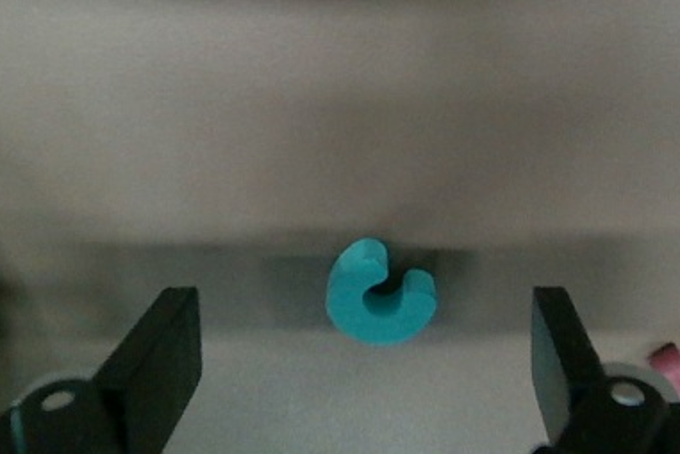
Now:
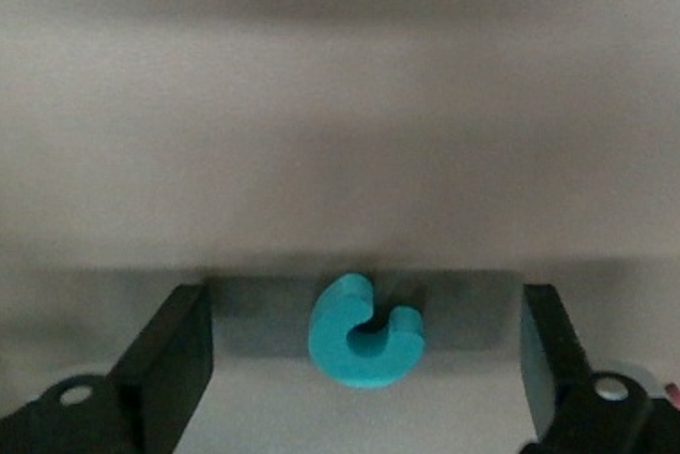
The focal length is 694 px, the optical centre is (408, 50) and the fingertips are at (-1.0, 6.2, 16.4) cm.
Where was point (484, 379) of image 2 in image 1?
[493, 339]
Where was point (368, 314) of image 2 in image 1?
[383, 276]
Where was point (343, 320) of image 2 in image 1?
[359, 282]
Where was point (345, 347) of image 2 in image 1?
[361, 307]
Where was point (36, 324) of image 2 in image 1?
[69, 287]
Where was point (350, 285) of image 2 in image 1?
[366, 248]
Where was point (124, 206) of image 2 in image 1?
[150, 176]
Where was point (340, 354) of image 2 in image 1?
[356, 314]
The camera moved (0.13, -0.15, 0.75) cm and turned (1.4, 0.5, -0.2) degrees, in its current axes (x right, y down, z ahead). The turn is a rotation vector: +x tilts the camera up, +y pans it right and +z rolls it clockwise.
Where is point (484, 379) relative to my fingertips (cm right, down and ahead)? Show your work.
In image 1: (493, 339)
Lens distortion: small
With the camera's turn undone = (493, 339) rotated by (-1.4, -0.5, 0.2) degrees = (487, 359)
Shift in y = 359 - 379 = -20 px
Pixels from centre = 359 - 50 = 309 px
Depth = (focal length × move down - pixels from centre × move ahead) / shift = (694 × (-0.15) - 309 × 0.75) / (-20) = (-104.1 - 231.75) / (-20) = -335.85 / (-20) = 16.8 cm
Right of the camera = (x - centre x) × depth / focal length = (484 - 408) × 16.8 / 694 = 1.8 cm
Down from the camera = (y - centre y) × depth / focal length = (379 - 50) × 16.8 / 694 = 8.0 cm
Offset = (right, down, depth) - fingertips = (1.8, 8.0, 16.8) - (-1.0, 6.2, 16.4) = (2.8, 1.8, 0.4) cm
Between the fingers? no
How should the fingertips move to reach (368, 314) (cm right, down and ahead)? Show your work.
In image 1: (383, 276)
Lens distortion: small
With the camera's turn undone = (383, 276) rotated by (-1.4, -0.5, 0.2) degrees = (376, 295)
Shift in y = 295 - 314 = -19 px
Pixels from centre = 295 - 50 = 245 px
Depth = (focal length × move down - pixels from centre × move ahead) / shift = (694 × (-0.15) - 245 × 0.75) / (-19) = (-104.1 - 183.75) / (-19) = -287.85 / (-19) = 15.2 cm
Right of the camera = (x - centre x) × depth / focal length = (368 - 408) × 15.2 / 694 = -0.9 cm
Down from the camera = (y - centre y) × depth / focal length = (314 - 50) × 15.2 / 694 = 5.8 cm
Offset = (right, down, depth) - fingertips = (-0.9, 5.8, 15.2) - (-1.0, 6.2, 16.4) = (0.1, -0.4, -1.2) cm
Between the fingers? yes
